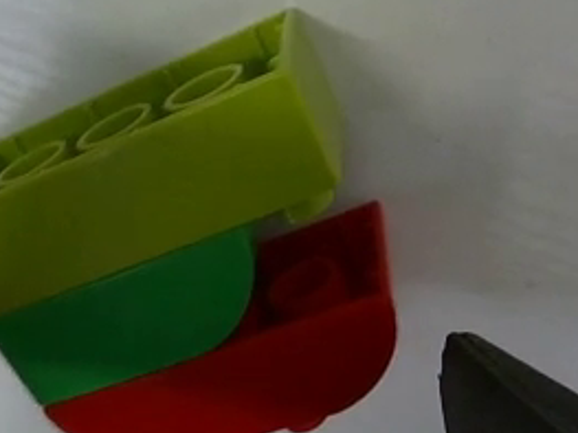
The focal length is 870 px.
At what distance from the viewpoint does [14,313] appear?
5.28 inches

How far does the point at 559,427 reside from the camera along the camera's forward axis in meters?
0.100

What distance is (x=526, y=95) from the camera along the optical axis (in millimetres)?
148

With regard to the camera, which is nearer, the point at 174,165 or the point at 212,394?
the point at 174,165

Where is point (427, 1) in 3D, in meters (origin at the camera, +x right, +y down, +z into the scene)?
(0.022, -0.034, 0.141)

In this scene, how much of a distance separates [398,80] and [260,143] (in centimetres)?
3.7

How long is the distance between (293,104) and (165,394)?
0.182 feet

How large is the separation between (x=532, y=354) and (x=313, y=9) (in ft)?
0.267

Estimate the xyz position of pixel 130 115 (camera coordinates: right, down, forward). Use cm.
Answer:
(-2.5, -1.6, 13.6)

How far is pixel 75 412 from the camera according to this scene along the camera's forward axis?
0.473 ft

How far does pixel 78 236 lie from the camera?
128 millimetres

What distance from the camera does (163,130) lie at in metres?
0.120

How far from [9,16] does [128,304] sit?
5.4cm

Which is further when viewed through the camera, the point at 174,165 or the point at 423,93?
the point at 423,93

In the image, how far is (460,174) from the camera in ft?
0.509

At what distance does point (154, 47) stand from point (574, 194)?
78 mm

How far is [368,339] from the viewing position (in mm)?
136

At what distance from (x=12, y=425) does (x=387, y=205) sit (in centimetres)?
9.8

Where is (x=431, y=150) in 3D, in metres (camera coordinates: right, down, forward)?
(0.025, -0.011, 0.153)

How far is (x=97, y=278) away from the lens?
5.15 inches
